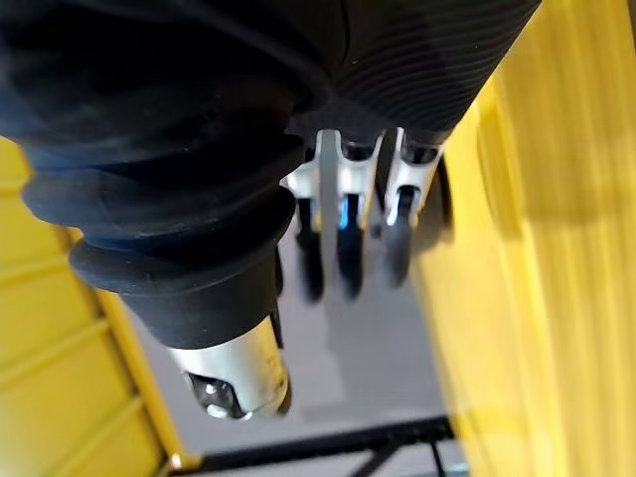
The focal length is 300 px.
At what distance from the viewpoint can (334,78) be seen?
6.8 cm

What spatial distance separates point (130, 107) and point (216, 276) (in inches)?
1.30

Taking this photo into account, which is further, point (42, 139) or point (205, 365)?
point (205, 365)

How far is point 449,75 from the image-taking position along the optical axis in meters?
0.075

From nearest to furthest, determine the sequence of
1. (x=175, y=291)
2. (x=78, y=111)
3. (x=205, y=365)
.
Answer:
(x=78, y=111) < (x=175, y=291) < (x=205, y=365)

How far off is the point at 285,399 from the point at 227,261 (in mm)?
76

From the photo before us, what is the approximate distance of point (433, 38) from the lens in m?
0.065

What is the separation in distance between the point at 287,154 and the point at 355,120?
0.039 metres

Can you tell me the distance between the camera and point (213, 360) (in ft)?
0.280

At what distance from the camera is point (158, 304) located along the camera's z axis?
0.070m

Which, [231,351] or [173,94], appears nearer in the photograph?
[173,94]

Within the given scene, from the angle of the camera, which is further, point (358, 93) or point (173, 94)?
point (358, 93)

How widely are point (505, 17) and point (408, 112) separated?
0.095ft

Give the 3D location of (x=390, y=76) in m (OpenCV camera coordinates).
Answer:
(0.019, -0.043, 0.074)

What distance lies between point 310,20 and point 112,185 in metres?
0.043

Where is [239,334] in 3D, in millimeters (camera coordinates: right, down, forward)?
(-20, 23, 83)

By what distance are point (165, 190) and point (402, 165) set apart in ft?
0.356

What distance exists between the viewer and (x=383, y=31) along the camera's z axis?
62mm

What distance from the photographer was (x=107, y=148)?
0.045m

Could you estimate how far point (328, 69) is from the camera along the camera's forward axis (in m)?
0.062

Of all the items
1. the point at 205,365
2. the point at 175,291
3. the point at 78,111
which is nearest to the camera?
the point at 78,111

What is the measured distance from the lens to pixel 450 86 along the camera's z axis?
0.079 metres

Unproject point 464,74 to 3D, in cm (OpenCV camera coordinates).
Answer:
(3.8, -4.4, 7.5)
